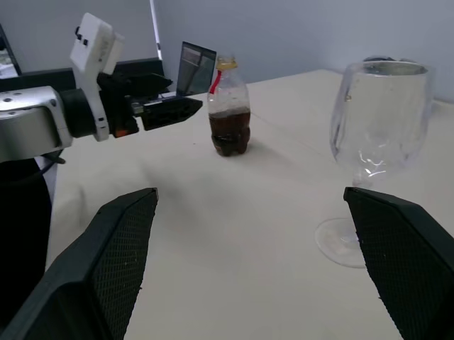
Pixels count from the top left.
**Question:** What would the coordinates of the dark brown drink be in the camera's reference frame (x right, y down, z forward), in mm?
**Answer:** (11, -58, 413)

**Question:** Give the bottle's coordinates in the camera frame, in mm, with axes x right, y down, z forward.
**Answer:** (9, -88, 390)

